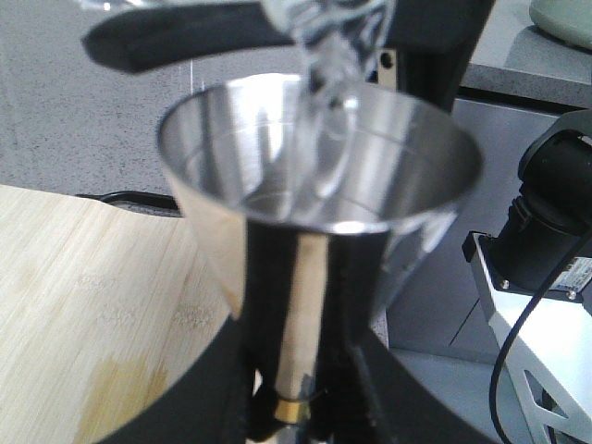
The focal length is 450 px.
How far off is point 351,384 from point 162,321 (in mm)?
196

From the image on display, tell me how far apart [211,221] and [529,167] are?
1.377ft

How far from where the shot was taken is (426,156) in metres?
0.10

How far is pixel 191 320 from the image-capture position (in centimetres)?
25.8

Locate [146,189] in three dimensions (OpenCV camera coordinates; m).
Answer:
(-0.120, -0.011, 0.365)

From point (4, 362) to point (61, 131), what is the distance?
0.24 m

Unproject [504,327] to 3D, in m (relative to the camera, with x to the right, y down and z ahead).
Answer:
(0.206, 0.123, 0.455)

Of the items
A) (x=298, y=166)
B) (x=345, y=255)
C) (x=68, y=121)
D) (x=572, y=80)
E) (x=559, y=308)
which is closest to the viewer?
(x=345, y=255)

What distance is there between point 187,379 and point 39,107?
0.44 meters

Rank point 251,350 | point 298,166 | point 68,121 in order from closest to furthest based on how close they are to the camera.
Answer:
point 251,350 < point 298,166 < point 68,121

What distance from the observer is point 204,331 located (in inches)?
10.00

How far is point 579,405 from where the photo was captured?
38.1 cm

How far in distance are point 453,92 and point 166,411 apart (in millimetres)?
105

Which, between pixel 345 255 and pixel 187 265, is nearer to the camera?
pixel 345 255

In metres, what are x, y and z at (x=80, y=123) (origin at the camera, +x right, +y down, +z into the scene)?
(-0.198, -0.073, 0.421)

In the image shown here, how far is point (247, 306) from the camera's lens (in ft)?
0.24

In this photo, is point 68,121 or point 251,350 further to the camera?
point 68,121

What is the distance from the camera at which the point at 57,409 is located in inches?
8.32

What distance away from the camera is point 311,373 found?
0.270 ft

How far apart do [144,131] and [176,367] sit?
258 millimetres

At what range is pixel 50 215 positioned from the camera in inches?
11.97

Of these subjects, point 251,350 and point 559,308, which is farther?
point 559,308

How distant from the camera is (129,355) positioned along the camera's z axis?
237 millimetres
